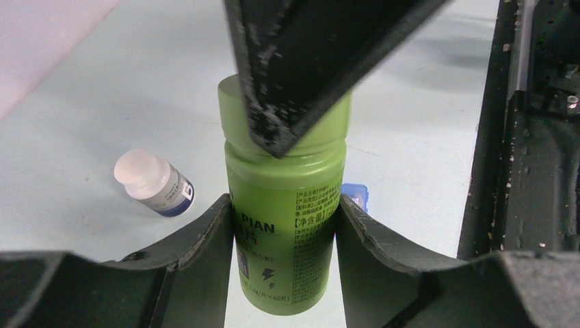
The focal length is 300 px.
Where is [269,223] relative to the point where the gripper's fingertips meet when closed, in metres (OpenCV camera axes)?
(-0.007, 0.004, -0.035)

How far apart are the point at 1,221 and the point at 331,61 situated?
51.7cm

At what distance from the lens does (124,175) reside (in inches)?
11.02

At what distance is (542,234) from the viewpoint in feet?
0.89

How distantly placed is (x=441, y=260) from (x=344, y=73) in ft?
0.16

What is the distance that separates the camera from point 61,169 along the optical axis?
1.360ft

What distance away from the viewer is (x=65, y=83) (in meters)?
0.52

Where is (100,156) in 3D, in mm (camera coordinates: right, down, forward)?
(-272, -12, 415)

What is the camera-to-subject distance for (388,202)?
313 millimetres

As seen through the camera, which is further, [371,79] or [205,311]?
[371,79]

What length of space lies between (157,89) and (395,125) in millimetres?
362

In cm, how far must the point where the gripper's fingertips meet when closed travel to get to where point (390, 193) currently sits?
20.0

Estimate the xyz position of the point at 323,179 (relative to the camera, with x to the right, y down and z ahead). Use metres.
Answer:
(0.011, 0.006, 0.109)

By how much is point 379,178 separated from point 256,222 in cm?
23.9

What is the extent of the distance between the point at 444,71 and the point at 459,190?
0.570 ft

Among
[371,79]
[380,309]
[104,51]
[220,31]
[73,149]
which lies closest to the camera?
[380,309]

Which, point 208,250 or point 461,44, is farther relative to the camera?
point 461,44

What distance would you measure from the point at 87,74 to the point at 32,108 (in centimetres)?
10.2

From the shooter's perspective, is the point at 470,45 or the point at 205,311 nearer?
the point at 205,311

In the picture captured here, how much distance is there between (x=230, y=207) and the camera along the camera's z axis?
12.5 centimetres

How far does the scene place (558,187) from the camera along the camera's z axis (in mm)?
287

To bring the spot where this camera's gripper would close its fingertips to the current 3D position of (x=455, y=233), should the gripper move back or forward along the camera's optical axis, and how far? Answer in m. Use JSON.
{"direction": "forward", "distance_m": 0.137}

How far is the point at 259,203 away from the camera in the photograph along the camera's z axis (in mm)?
111

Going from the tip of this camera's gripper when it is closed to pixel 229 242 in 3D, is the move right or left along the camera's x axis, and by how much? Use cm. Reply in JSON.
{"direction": "left", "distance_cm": 2.1}

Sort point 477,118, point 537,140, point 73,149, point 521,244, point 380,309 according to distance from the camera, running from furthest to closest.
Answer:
point 73,149
point 477,118
point 537,140
point 521,244
point 380,309

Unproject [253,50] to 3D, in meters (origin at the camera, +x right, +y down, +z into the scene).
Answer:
(-0.009, -0.027, 0.071)

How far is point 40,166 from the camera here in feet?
1.39
